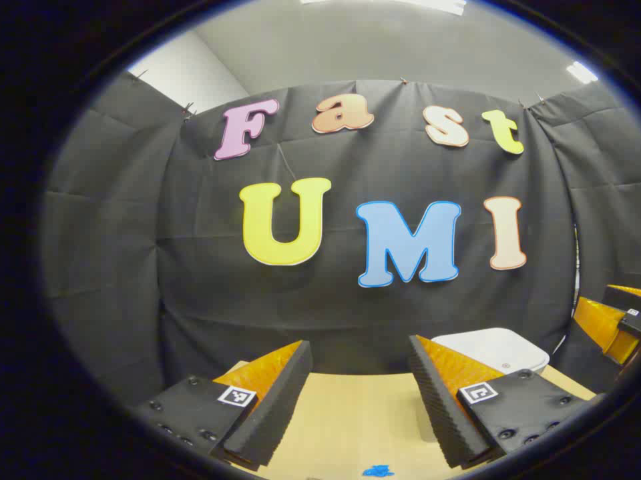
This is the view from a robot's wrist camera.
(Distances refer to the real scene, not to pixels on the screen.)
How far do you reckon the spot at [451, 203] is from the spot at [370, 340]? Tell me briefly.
About 655mm apart.
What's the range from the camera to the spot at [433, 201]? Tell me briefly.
Around 695mm.
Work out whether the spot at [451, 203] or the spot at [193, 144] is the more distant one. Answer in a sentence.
The spot at [193, 144] is more distant.
